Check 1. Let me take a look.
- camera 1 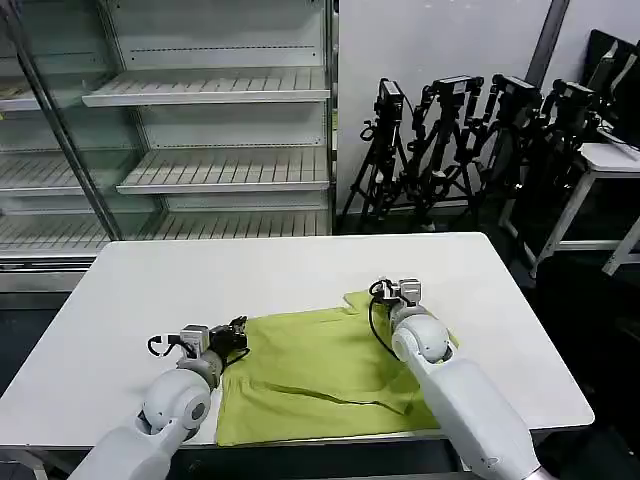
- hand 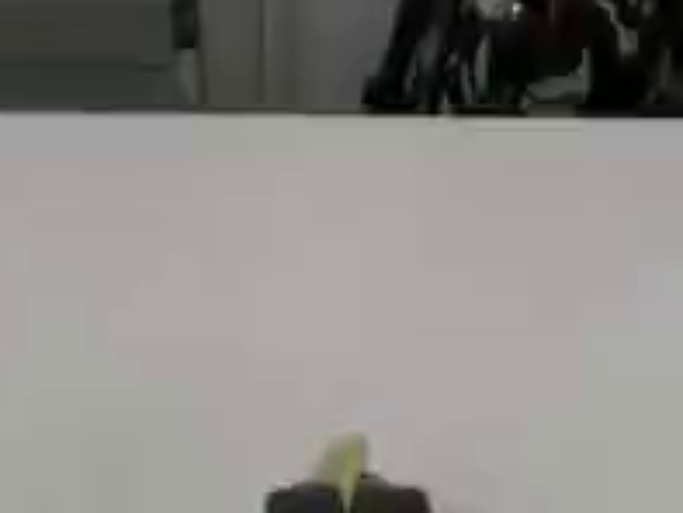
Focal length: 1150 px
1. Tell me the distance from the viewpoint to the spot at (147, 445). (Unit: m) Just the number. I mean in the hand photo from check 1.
0.241
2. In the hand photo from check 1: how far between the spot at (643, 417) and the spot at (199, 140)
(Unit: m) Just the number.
0.184
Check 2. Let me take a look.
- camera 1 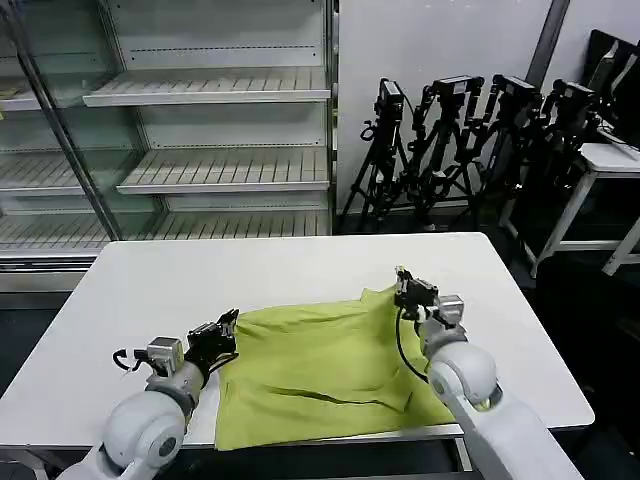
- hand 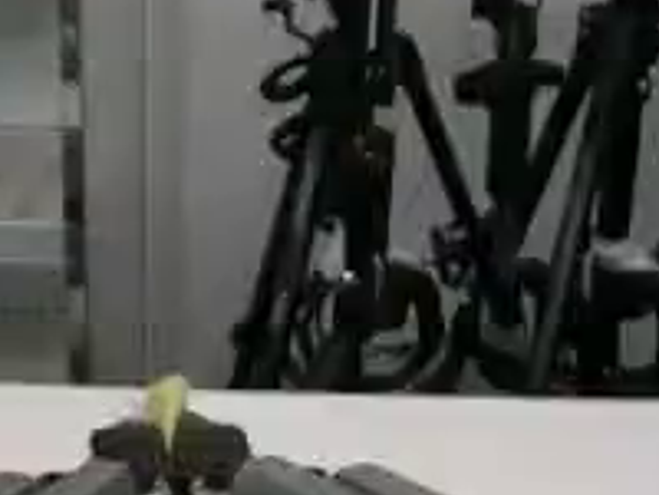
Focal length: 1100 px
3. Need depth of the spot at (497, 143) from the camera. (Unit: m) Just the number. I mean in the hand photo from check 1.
0.374
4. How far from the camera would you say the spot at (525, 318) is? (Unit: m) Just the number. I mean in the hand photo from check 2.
1.151
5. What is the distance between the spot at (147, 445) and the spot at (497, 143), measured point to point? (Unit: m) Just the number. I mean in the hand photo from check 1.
0.178
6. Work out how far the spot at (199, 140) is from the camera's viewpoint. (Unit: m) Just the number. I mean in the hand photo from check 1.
0.376
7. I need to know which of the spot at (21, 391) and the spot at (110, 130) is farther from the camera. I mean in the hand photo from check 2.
spot at (110, 130)
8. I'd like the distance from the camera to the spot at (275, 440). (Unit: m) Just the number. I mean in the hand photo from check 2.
0.472
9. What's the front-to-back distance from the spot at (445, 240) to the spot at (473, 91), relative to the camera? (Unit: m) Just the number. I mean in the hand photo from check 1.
0.608
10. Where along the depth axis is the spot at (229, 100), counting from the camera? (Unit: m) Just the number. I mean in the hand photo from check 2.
1.488
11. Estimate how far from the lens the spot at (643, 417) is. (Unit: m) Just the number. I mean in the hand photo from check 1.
0.251
